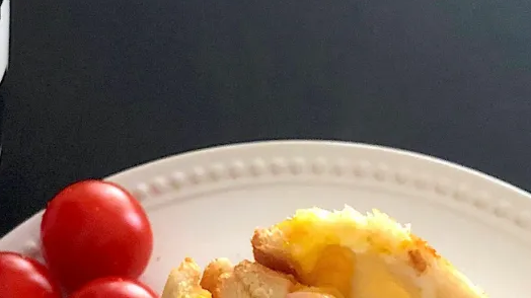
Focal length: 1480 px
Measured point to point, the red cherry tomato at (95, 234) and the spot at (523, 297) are 10.6 centimeters apart.
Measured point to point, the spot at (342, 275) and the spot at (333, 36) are 13.3 centimeters apart.
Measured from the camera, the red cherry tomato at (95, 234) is 35.4 centimeters away.
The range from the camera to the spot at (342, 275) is 32.4 centimeters.
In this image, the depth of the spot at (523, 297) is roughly 36.4 centimeters.
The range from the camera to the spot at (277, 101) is 41.8 centimeters.
